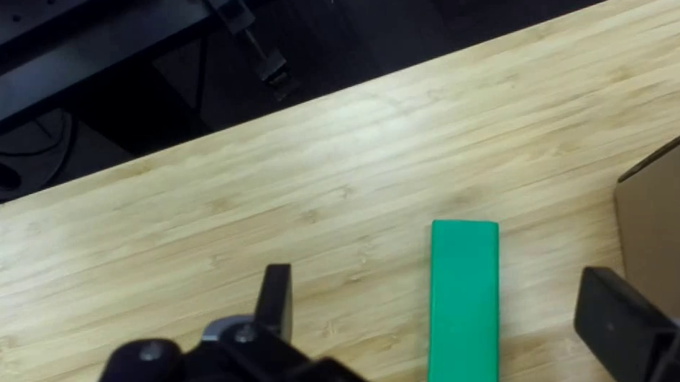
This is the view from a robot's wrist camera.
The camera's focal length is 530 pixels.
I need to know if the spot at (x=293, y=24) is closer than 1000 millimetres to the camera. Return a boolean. False
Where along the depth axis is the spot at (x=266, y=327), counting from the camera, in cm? ~11.9 centimetres.
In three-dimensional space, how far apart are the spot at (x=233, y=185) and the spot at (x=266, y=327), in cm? ~15.9 centimetres.
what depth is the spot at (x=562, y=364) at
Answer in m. ~0.231 metres.
